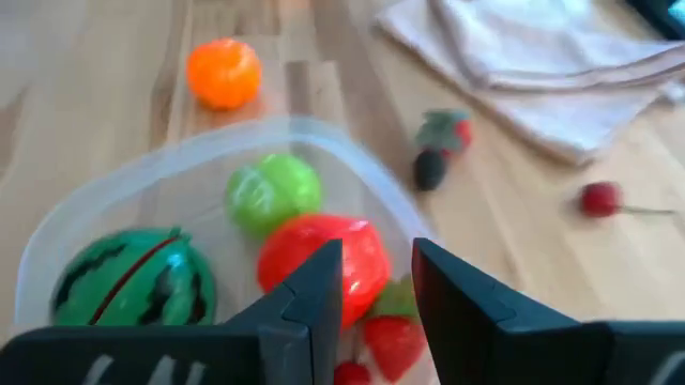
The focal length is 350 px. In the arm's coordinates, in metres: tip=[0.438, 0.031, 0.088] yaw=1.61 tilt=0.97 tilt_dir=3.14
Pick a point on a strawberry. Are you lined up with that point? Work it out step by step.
Strawberry: pixel (393, 335)
Where the gripper would land if it went straight down: (368, 297)
Error right in the picture ≈ 0.014 m
Error up in the picture ≈ -0.011 m
Picture right, in the arm's axes = (cos(yaw), sin(yaw)) = (cos(1.61), sin(1.61)) = (-0.039, 0.999)
Picture up, in the arm's axes = (-sin(yaw), cos(yaw)) = (-0.999, -0.039)
Move = error right * picture right + error up * picture up = 0.014 * (-0.039, 0.999) + (-0.011) * (-0.999, -0.039) = (0.010, 0.014) m
Goal = tip + move = (0.438, 0.031) + (0.010, 0.014) = (0.448, 0.045) m
Distance to move = sqrt(0.010^2 + 0.014^2) = 0.017 m
Lined up (within 0.02 m)? 0.017 < 0.02, so yes
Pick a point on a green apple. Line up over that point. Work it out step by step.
Green apple: pixel (274, 186)
Where the gripper would land if it went straight down: (368, 297)
Error right in the picture ≈ -0.045 m
Error up in the picture ≈ 0.055 m
Picture right, in the arm's axes = (cos(yaw), sin(yaw)) = (cos(1.61), sin(1.61)) = (-0.039, 0.999)
Picture up, in the arm's axes = (-sin(yaw), cos(yaw)) = (-0.999, -0.039)
Move = error right * picture right + error up * picture up = -0.045 * (-0.039, 0.999) + 0.055 * (-0.999, -0.039) = (-0.053, -0.047) m
Goal = tip + move = (0.438, 0.031) + (-0.053, -0.047) = (0.385, -0.016) m
Distance to move = sqrt((-0.053)^2 + (-0.047)^2) = 0.071 m
Lined up already (within 0.02 m)? 0.071 >= 0.02, so no
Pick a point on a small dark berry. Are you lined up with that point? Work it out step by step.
Small dark berry: pixel (429, 164)
Where the gripper would land if it went straight down: (368, 297)
Error right in the picture ≈ 0.047 m
Error up in the picture ≈ 0.100 m
Picture right, in the arm's axes = (cos(yaw), sin(yaw)) = (cos(1.61), sin(1.61)) = (-0.039, 0.999)
Picture up, in the arm's axes = (-sin(yaw), cos(yaw)) = (-0.999, -0.039)
Move = error right * picture right + error up * picture up = 0.047 * (-0.039, 0.999) + 0.100 * (-0.999, -0.039) = (-0.102, 0.043) m
Goal = tip + move = (0.438, 0.031) + (-0.102, 0.043) = (0.336, 0.074) m
Distance to move = sqrt((-0.102)^2 + 0.043^2) = 0.111 m
Lined up (within 0.02 m)? 0.111 >= 0.02, so no
